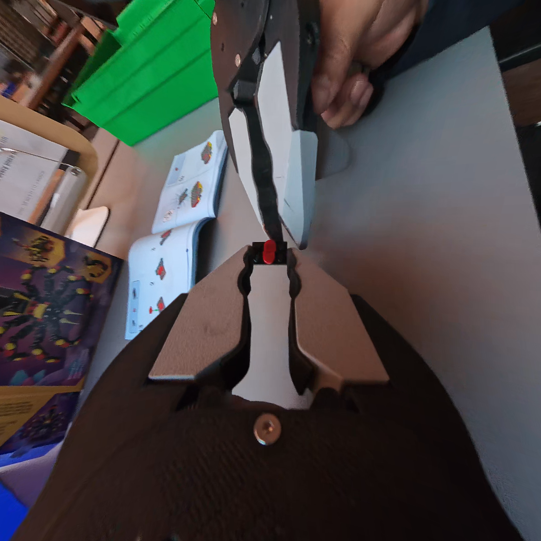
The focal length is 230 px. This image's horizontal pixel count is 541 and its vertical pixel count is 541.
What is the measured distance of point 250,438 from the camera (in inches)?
1.91

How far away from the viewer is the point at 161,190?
0.323 meters

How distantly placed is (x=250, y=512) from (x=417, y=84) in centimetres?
26.7

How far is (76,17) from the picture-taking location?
10.740 feet

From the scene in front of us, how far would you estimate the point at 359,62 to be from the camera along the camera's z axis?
0.163 meters

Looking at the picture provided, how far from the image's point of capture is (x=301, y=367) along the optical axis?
0.072 m

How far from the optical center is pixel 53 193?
0.298 meters

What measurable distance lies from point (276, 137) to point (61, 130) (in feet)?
1.259

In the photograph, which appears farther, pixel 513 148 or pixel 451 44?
pixel 451 44

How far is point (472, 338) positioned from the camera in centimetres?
11.3

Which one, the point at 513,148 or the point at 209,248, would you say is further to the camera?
the point at 209,248

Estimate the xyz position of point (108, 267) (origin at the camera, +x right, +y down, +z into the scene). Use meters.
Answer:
(-0.203, -0.004, 0.285)

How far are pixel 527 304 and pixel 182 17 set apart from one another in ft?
1.305

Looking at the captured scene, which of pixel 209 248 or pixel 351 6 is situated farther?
pixel 209 248

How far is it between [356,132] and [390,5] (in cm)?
7.3

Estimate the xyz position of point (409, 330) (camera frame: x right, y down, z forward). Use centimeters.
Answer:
(7.8, 3.4, 12.7)

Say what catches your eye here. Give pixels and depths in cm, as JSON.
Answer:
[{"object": "grey table", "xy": [410, 263], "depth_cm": 13.9}, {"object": "open instruction booklet", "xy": [187, 204], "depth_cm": 26.6}, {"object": "purple set box", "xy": [44, 307], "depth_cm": 22.8}, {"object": "small black lego plate", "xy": [281, 256], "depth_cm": 14.4}]

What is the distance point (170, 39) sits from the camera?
27.3cm
